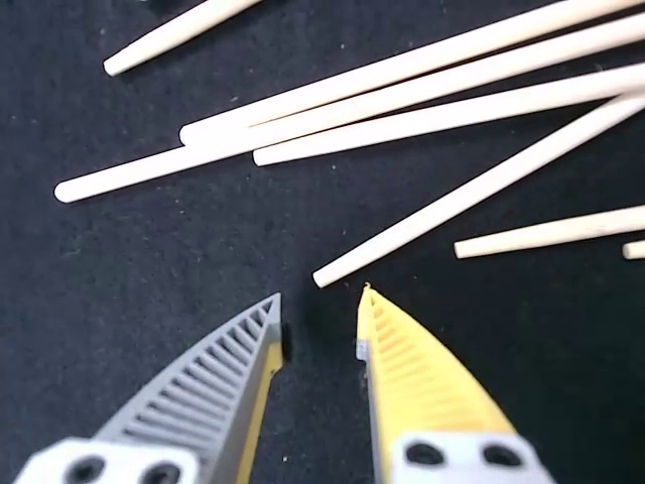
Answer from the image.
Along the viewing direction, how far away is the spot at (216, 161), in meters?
It's about 0.128 meters away.
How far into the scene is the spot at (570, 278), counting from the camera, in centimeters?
The camera is 11.9 centimeters from the spot at (570, 278).
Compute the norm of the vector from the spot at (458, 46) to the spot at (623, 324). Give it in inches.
approx 3.2 inches
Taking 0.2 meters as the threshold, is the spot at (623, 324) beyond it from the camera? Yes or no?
No.
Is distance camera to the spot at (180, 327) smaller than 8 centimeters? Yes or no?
No.
